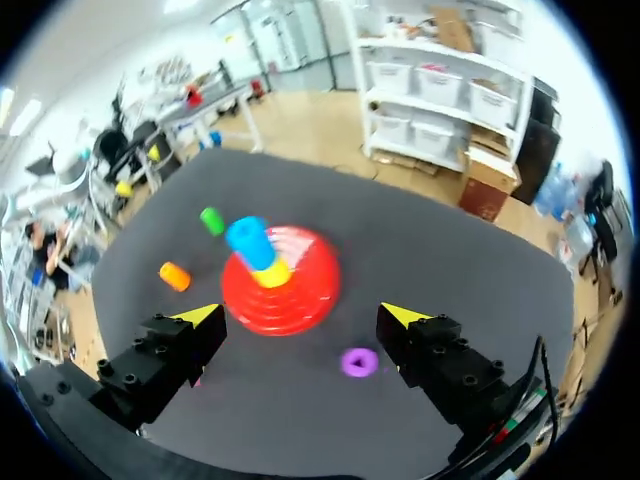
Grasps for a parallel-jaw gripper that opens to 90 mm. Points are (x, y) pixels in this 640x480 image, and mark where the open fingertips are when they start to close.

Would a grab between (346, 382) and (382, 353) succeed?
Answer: Yes

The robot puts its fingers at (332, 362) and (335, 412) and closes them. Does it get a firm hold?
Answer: No

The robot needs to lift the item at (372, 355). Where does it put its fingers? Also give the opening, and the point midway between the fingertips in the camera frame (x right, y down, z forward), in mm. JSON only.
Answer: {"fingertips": [[347, 343], [370, 381]], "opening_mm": 55, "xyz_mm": [57, 146, 202]}

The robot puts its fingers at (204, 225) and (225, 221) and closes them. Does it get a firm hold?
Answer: Yes

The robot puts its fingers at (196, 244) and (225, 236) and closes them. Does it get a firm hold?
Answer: No

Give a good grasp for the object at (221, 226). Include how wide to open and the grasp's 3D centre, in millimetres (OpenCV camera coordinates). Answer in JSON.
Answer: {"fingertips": [[205, 231], [224, 215]], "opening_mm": 48, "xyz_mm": [-182, -21, 385]}

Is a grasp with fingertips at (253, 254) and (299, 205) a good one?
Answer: No

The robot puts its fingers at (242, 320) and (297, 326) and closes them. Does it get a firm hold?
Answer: No

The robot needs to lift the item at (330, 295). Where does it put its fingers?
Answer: [[224, 265], [271, 218]]

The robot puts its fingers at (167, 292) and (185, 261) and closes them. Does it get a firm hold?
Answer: Yes

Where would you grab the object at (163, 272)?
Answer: [[170, 290], [185, 265]]

